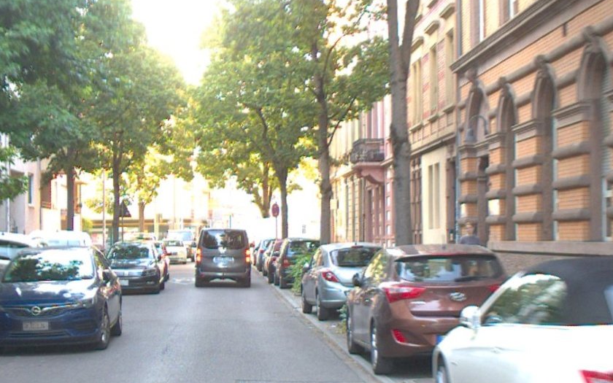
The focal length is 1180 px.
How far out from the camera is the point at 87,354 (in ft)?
53.0

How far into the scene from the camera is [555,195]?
82.2 ft

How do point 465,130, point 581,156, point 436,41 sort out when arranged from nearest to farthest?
point 581,156 → point 465,130 → point 436,41

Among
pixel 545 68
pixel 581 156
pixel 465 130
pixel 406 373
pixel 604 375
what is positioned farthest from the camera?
pixel 465 130

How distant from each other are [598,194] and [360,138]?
1371 inches

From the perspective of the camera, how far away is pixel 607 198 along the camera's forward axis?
2187 cm

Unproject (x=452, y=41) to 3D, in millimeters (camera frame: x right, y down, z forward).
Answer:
(4266, -4186, 34907)

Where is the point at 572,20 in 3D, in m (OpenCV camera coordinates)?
(5.00, -3.05, 22.58)

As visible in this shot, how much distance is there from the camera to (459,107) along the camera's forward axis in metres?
32.9

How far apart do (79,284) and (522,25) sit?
12757 mm

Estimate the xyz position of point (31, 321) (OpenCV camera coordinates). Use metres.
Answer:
(-3.80, 1.71, 16.08)

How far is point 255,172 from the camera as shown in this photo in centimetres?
6773

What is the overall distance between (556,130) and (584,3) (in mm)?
3815

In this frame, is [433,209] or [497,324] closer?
[497,324]

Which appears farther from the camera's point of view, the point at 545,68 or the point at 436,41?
the point at 436,41

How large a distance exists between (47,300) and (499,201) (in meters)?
14.7

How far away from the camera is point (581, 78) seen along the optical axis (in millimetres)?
22071

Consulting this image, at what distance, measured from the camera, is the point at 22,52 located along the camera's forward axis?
16329 millimetres

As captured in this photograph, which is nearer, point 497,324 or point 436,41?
point 497,324

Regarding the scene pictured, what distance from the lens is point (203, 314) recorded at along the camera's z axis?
993 inches

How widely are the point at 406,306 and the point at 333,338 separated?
19.3 ft

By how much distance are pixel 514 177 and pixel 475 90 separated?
135 inches

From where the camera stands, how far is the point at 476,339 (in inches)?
337
